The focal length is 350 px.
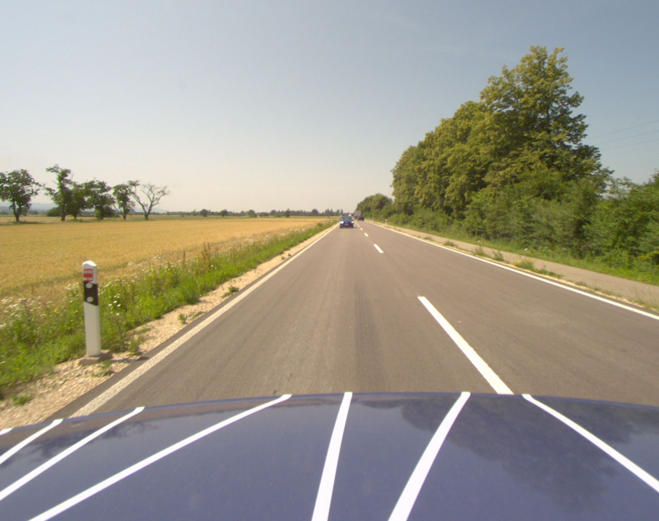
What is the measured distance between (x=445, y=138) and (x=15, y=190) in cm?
8455

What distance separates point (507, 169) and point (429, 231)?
1252 centimetres

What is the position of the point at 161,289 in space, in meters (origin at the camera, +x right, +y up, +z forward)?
(-3.97, -0.66, 8.71)

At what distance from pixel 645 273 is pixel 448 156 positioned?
89.5ft

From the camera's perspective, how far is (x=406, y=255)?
1401 centimetres

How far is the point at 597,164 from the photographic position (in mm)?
22116

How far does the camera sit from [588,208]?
42.3 ft

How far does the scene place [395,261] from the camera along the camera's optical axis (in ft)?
40.7

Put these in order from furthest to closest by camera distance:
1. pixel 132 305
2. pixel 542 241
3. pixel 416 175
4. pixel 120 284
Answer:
pixel 416 175 → pixel 542 241 → pixel 120 284 → pixel 132 305

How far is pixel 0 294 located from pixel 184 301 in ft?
17.2

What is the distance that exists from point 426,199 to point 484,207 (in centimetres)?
1846

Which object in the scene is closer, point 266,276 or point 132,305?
point 132,305

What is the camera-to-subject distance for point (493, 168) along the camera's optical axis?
28.0 metres

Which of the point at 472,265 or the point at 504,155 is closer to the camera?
the point at 472,265

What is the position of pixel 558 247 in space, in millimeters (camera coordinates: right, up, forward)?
(10386, 608, 15121)

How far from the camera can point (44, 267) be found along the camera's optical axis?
13.1 m

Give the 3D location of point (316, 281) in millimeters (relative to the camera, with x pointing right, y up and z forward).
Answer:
(-288, -517, 9182)

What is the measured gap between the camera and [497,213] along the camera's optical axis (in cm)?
2095

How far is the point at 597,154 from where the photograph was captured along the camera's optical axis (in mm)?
22536

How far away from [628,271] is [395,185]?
196 feet

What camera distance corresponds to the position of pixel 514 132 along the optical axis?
23.8 metres

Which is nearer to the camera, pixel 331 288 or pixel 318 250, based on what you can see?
pixel 331 288

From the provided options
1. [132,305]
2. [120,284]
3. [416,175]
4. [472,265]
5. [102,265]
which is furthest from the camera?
[416,175]
